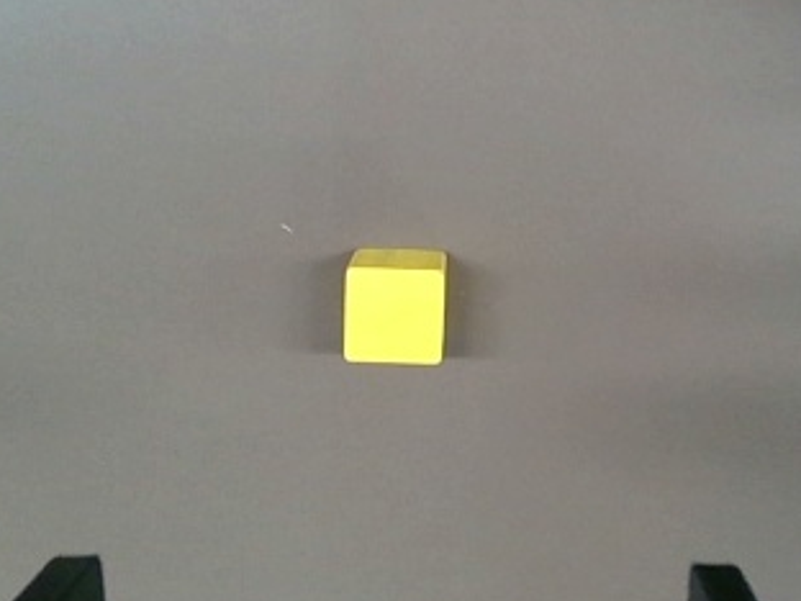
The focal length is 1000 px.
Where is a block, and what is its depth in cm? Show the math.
Position in the image: (394, 286)
Endpoints: (395, 250), (395, 363)
Size in pixels = 363 - 250 = 113 px
True size ≈ 5.8 cm
Distance = focal length * true size / size in pixels = 1000 * 5.8 / 113 = 51.3 cm
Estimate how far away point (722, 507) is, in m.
0.571
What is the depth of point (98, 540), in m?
0.575
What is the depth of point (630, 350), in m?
0.553
